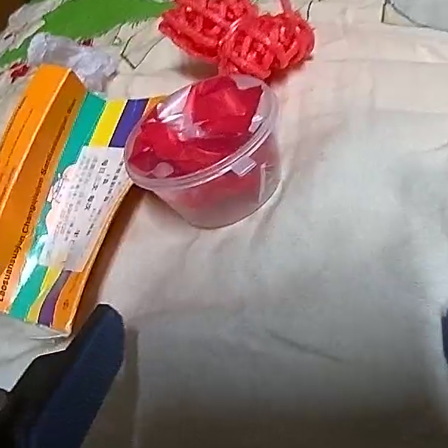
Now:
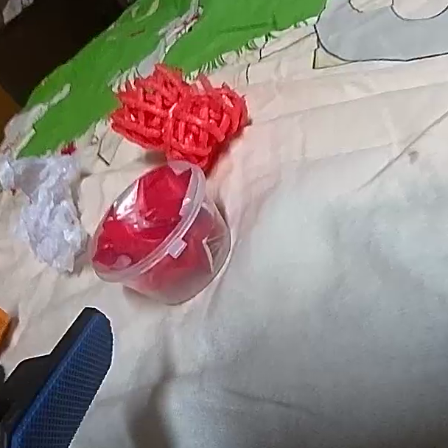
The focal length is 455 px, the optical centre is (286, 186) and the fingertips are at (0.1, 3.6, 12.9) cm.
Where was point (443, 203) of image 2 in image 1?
out of view
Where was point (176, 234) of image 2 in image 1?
[244, 152]
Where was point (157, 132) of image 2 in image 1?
[213, 42]
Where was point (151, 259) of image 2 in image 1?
[208, 173]
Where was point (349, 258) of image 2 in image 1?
[420, 218]
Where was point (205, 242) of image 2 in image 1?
[263, 168]
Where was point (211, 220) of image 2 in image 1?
[272, 146]
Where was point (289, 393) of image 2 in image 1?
[342, 347]
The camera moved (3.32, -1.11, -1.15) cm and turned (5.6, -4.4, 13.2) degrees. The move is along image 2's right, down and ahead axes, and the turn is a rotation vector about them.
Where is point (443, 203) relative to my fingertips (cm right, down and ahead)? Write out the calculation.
In image 1: out of view, so can't triangulate
Depth ≈ 13.5 cm
Right of the camera ≈ 4.9 cm
Down from the camera ≈ 0.5 cm
From the fingertips = (right, down, depth) - fingertips = (4.9, 0.5, 13.5) - (0.1, 3.6, 12.9) = (4.8, -3.1, 0.6) cm
Between the fingers? no
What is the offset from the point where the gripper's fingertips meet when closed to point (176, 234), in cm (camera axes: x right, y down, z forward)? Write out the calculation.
In image 1: (244, 152)
Lens distortion: small
With the camera's turn undone = (244, 152) rotated by (-5.6, 4.4, -13.2) degrees = (277, 203)
Disparity in x = 277 - 176 = 101 px
Pixels from centre = 277 - 286 = -9 px
Depth = (focal length · move right - pixels from centre · move ahead) / disparity = (455 · 3.32 - (-9) · (-1.15)) / 101 = (1510.6 - 10.35) / 101 = 1500.25 / 101 = 14.9 cm
Right of the camera = (x - centre x) · depth / focal length = (176 - 286) · 14.9 / 455 = -3.6 cm
Down from the camera = (y - centre y) · depth / focal length = (234 - 186) · 14.9 / 455 = 1.6 cm
From the fingertips = (right, down, depth) - fingertips = (-3.6, 1.6, 14.9) - (0.1, 3.6, 12.9) = (-3.7, -2.0, 2.0) cm
Between the fingers? no
